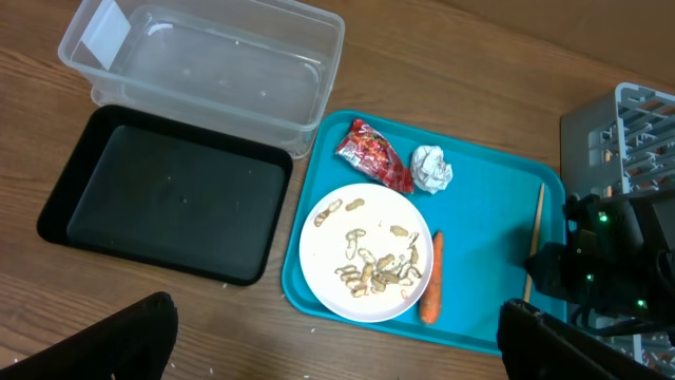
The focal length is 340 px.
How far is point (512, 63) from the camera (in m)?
0.635
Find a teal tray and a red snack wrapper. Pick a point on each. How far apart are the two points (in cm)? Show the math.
Teal tray: pixel (481, 211), depth ≈ 53.2 cm
Red snack wrapper: pixel (364, 148), depth ≈ 50.9 cm
Gap across the image ≈ 20.7 cm
Depth gap = 53.2 - 50.9 = 2.3 cm
Total distance = sqrt(gap across the image^2 + depth gap^2) = sqrt(20.7^2 + 2.3^2) = 20.8 cm
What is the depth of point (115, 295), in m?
0.417
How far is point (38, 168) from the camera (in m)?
0.444
